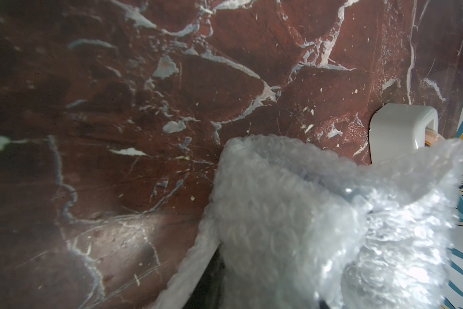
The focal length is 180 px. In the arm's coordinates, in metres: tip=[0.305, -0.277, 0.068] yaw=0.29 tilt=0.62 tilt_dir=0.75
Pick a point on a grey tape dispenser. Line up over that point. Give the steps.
Grey tape dispenser: at (396, 130)
Spot straight below the gripper: (218, 207)
Error right in the picture: about 0.199 m
Error up in the picture: about 0.046 m
Picture right, in the arm's axes = (cos(yaw), sin(yaw)) = (cos(0.29), sin(0.29)) = (0.958, 0.286)
Picture up, in the arm's axes = (-sin(yaw), cos(yaw)) = (-0.286, 0.958)
Move = error right * picture right + error up * picture up = 0.199 * (0.958, 0.286) + 0.046 * (-0.286, 0.958) = (0.177, 0.101) m
Goal = tip + move = (0.305, -0.277) + (0.177, 0.101) = (0.482, -0.176) m
Distance to move = sqrt(0.177^2 + 0.101^2) = 0.204 m
Lined up already (within 0.02 m)? 0.204 >= 0.02, so no
